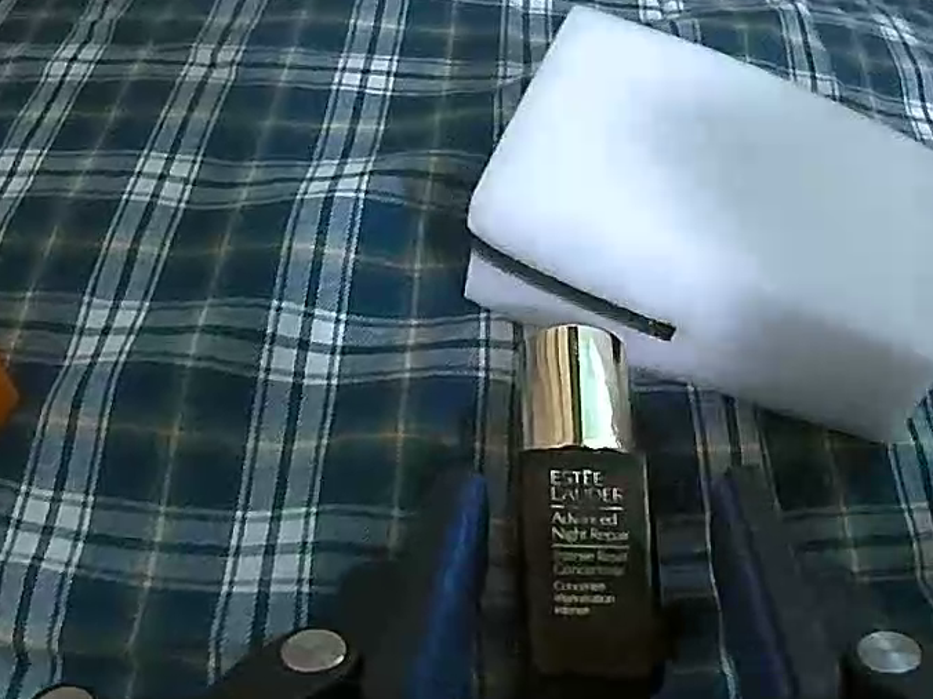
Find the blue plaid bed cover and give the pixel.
(x=166, y=124)

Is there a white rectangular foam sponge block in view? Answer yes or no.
Yes.

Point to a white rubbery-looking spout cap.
No white rubbery-looking spout cap in this image.

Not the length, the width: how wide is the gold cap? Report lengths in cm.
1.6 cm.

